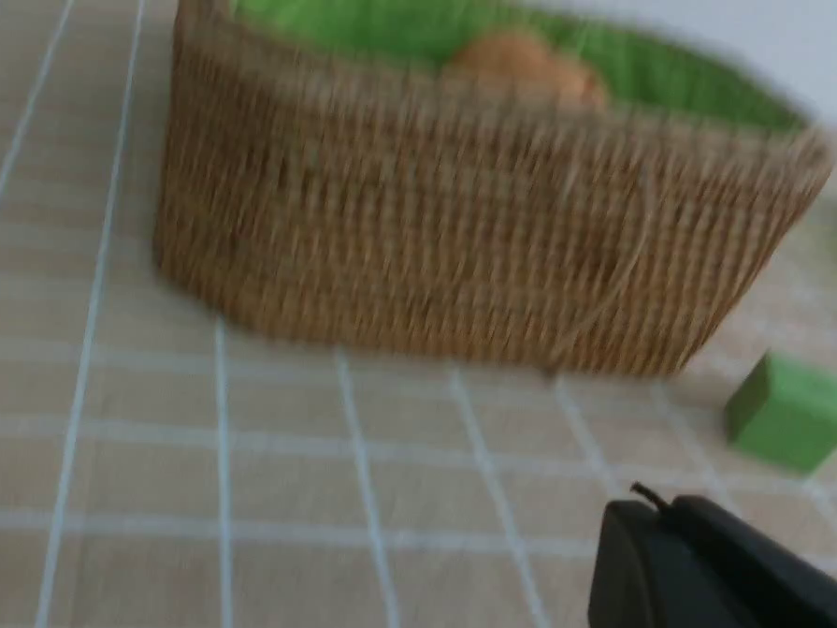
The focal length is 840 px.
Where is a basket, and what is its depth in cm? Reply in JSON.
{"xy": [473, 235], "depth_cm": 30.7}
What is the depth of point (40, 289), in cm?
29.7
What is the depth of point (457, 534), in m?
0.260
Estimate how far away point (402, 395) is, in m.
0.305
